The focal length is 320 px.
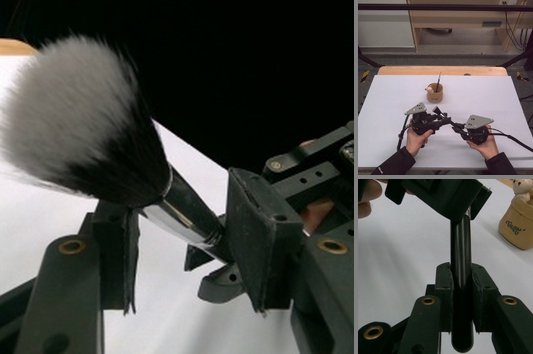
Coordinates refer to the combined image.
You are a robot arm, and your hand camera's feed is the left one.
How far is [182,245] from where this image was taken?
1.010 feet

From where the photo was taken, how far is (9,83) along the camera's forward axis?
38.7 cm

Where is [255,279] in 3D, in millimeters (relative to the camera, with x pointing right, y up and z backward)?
(21, -27, -86)

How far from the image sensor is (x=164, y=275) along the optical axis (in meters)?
0.27

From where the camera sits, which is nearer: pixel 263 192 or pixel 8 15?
pixel 263 192

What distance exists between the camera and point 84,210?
27.9 cm

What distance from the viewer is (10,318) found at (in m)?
0.06

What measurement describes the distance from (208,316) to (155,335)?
0.05 metres

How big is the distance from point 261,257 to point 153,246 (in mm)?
214

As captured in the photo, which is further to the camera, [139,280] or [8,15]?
[8,15]

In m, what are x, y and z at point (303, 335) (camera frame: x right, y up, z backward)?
(0.028, -0.036, -0.074)

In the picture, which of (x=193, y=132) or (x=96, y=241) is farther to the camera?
(x=193, y=132)

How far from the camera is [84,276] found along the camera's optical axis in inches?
2.38

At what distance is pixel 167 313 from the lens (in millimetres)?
240

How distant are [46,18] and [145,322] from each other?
1.41m

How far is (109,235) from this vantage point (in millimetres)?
76

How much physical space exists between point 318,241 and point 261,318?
23.6 centimetres

